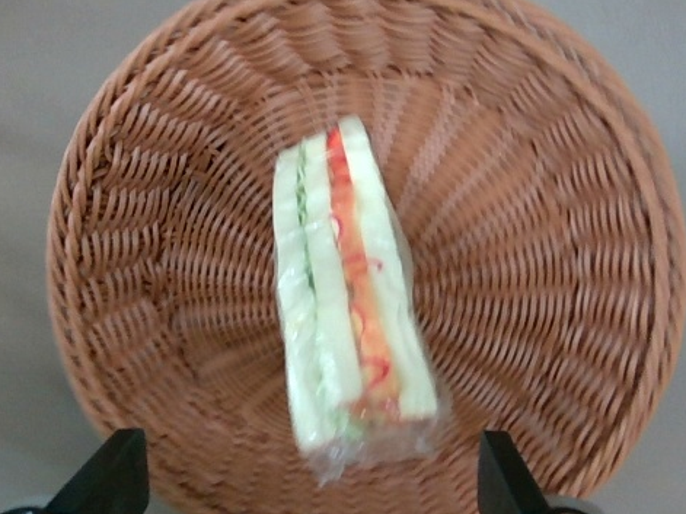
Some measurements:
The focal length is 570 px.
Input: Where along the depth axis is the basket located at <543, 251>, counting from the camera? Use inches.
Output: 11.2
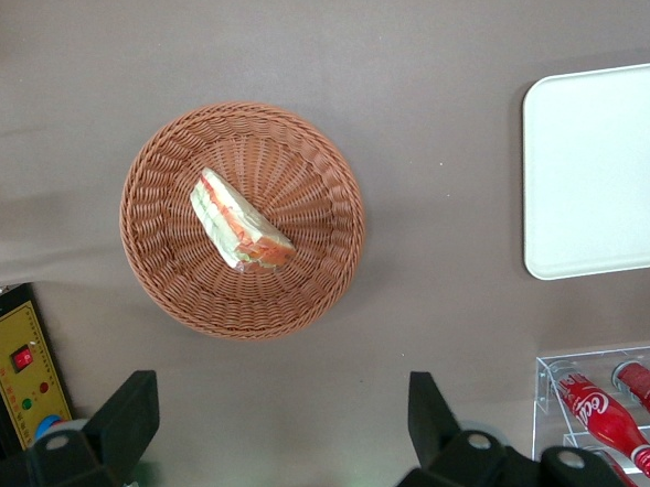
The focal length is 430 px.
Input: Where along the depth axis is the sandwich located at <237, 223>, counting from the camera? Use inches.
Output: 18.0
